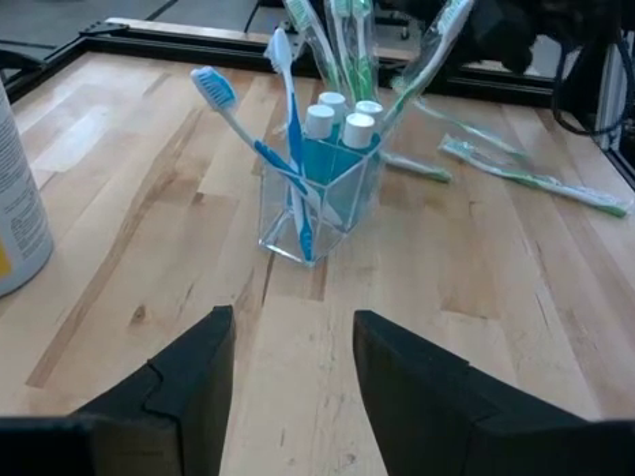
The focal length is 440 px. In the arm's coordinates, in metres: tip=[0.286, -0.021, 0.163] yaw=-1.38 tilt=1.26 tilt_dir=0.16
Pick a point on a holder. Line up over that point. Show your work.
Holder: pixel (285, 218)
Going straight down, the gripper lands: below the picture
Error right in the picture ≈ 0.027 m
Error up in the picture ≈ 0.237 m
Picture right, in the arm's axes = (cos(yaw), sin(yaw)) = (cos(-1.38), sin(-1.38)) = (0.190, -0.982)
Picture up, in the arm's axes = (-sin(yaw), cos(yaw)) = (0.982, 0.190)
Move = error right · picture right + error up · picture up = 0.027 · (0.190, -0.982) + 0.237 · (0.982, 0.190) = (0.238, 0.019) m
New position = tip + move = (0.286, -0.021) + (0.238, 0.019) = (0.524, -0.002) m
Length of the move = √(0.238² + 0.019²) = 0.239 m
Lined up before moving (within 0.02 m)? 0.239 ≥ 0.02, so no
